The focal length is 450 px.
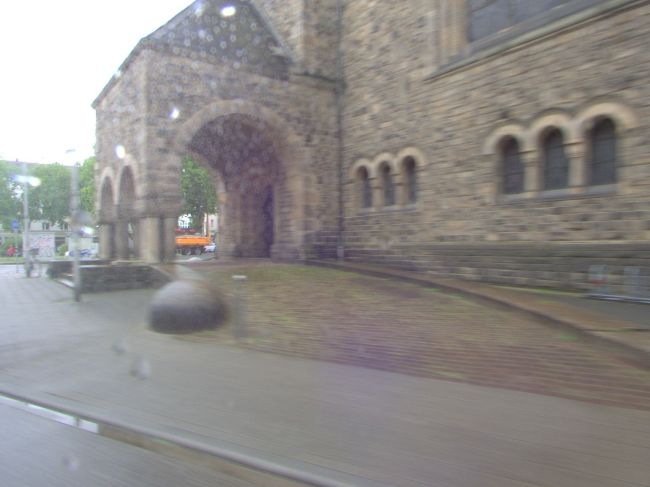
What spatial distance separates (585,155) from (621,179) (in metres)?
0.88

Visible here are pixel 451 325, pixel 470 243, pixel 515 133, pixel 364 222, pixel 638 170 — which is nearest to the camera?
pixel 451 325

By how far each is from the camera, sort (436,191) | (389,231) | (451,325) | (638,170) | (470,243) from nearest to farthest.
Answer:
(451,325)
(638,170)
(470,243)
(436,191)
(389,231)

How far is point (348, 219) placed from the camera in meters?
16.4

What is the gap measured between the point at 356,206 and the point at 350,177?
3.37 feet

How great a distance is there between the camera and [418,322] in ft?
23.7

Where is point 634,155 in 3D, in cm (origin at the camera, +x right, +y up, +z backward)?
(626, 171, -952)

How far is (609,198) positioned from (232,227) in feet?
46.7

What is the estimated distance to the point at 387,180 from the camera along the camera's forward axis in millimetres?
15399

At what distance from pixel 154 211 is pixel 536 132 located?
1007 cm

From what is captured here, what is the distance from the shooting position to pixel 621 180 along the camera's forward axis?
1001 centimetres

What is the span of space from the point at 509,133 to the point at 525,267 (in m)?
3.25

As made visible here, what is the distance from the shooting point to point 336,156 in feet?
54.0

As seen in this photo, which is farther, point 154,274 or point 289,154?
point 289,154

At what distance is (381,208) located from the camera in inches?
604

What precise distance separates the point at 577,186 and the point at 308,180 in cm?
824

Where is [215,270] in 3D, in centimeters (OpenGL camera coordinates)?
(-320, -77, -1291)

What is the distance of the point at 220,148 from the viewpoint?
18.5 m

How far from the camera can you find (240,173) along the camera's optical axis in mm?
19216

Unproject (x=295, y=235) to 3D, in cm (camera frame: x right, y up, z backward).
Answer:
(-108, 28, -1602)

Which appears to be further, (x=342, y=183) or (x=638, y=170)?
(x=342, y=183)

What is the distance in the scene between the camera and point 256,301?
8.83 metres
